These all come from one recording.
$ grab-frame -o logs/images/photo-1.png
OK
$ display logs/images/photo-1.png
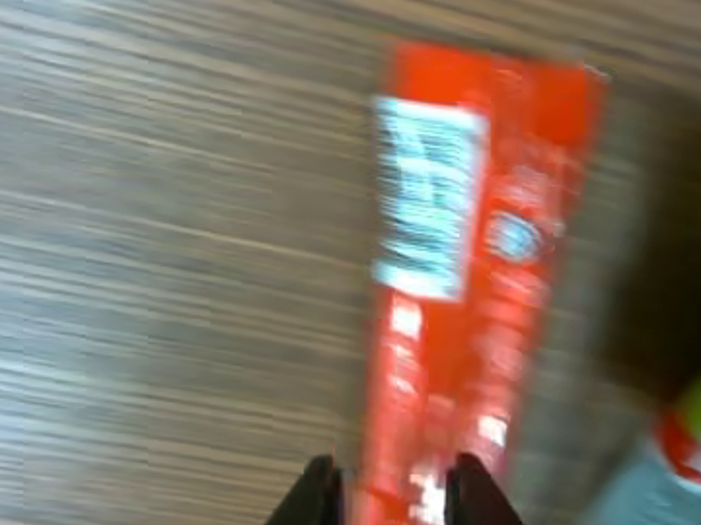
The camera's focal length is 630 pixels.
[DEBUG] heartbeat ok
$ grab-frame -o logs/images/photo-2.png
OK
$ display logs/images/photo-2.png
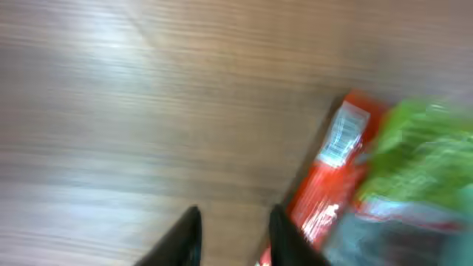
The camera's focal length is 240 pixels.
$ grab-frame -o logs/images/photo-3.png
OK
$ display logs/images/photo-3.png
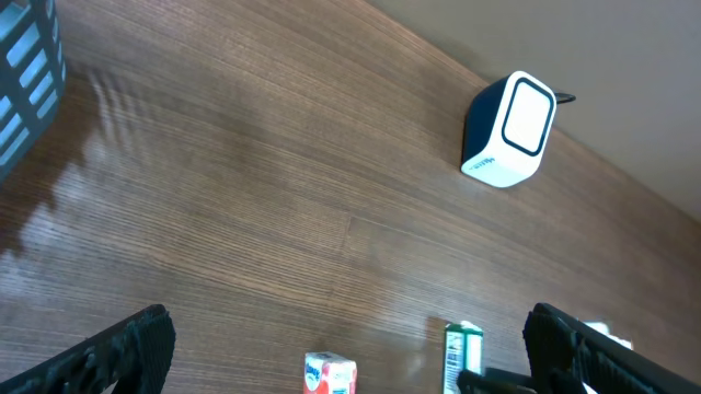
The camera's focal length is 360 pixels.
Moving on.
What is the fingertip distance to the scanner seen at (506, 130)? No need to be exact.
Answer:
around 39 centimeters
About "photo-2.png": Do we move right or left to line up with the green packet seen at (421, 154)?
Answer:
right
